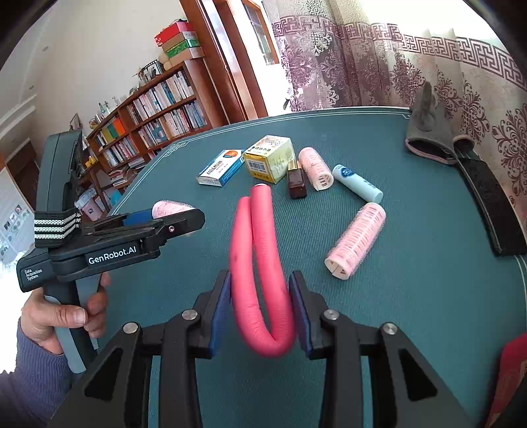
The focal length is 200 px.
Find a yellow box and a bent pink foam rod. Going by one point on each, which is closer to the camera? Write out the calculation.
Yellow box: at (267, 158), depth ≈ 23.7 cm
Bent pink foam rod: at (253, 219), depth ≈ 13.5 cm
Comparison: 13.5 < 23.7
Answer: bent pink foam rod
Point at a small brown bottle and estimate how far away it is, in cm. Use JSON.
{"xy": [297, 188], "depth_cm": 22.3}
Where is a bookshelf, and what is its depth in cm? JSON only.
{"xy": [194, 68], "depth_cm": 98.5}
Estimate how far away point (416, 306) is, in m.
0.112
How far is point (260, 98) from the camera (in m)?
2.022
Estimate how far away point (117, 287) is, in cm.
22.9
